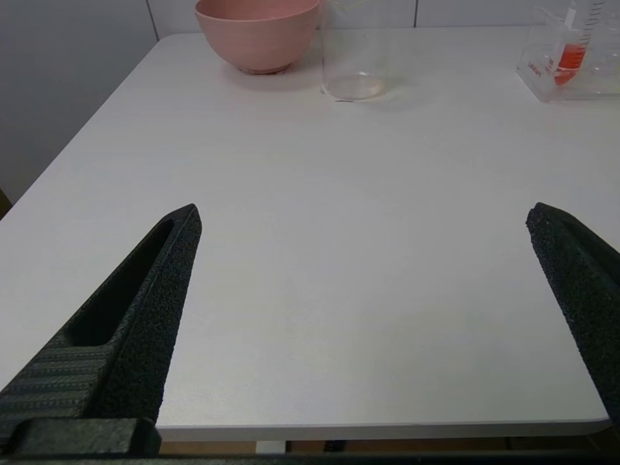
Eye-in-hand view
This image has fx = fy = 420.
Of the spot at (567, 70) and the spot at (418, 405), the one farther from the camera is the spot at (567, 70).
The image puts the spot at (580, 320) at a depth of 9.2 centimetres.
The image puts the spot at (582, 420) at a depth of 20.5 centimetres.
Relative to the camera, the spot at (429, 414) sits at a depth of 21.1 centimetres.
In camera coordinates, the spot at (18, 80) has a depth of 73.2 centimetres.
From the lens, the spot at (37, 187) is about 38.1 centimetres away.
